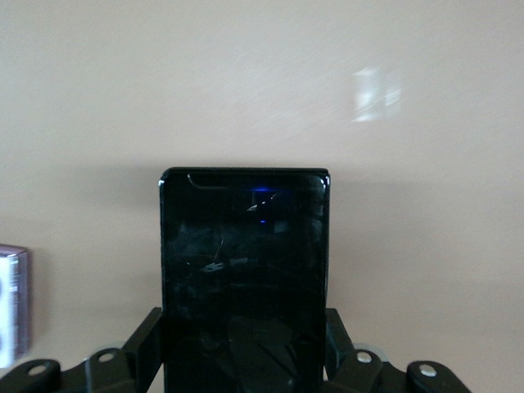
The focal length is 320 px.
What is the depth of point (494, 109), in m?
0.198
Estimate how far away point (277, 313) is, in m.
0.132
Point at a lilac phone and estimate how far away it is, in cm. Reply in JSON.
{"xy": [12, 304], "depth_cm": 21.2}
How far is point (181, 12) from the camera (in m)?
0.189
